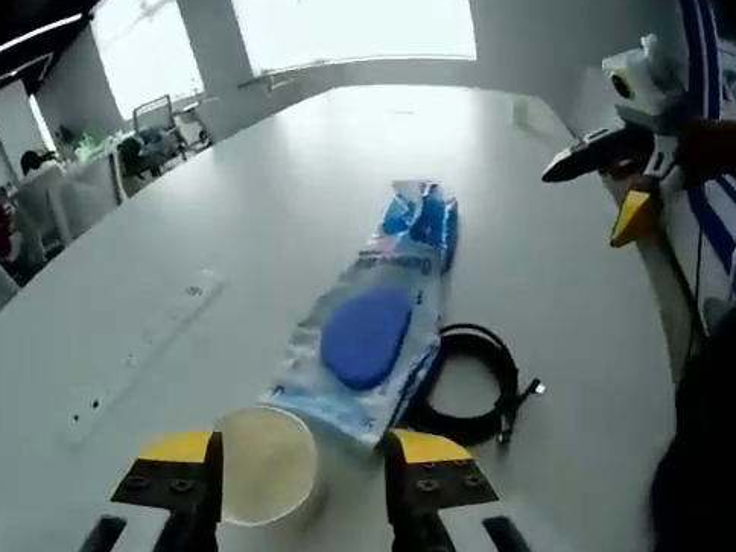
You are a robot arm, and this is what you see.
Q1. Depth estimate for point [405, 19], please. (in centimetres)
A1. 171.6

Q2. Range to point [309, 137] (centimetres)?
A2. 84.3

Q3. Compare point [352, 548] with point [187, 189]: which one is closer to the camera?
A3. point [352, 548]

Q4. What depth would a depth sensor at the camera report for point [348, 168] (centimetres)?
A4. 63.3

